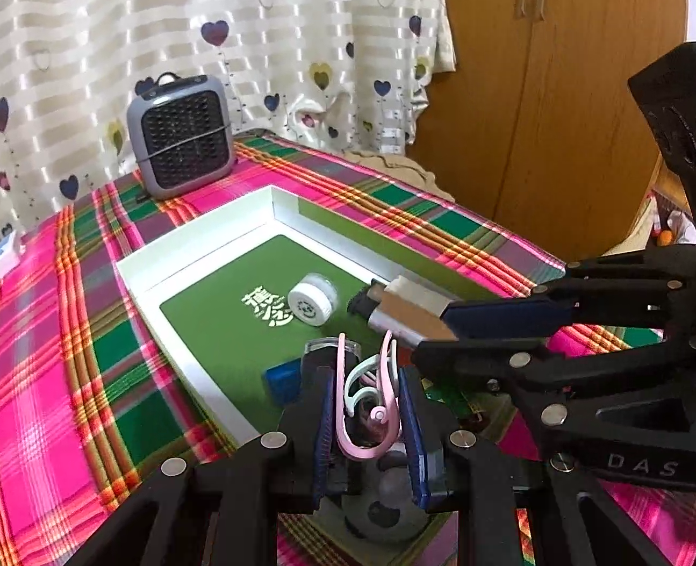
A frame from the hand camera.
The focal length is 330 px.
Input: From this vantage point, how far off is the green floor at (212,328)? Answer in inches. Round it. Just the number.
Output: 8
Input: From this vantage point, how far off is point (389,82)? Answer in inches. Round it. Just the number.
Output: 31
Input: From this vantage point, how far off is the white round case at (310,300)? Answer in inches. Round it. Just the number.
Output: 7
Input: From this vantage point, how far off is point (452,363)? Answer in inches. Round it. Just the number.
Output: 5
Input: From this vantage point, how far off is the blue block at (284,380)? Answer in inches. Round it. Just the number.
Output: 6
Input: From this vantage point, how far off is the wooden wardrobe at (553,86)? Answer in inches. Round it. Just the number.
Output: 24
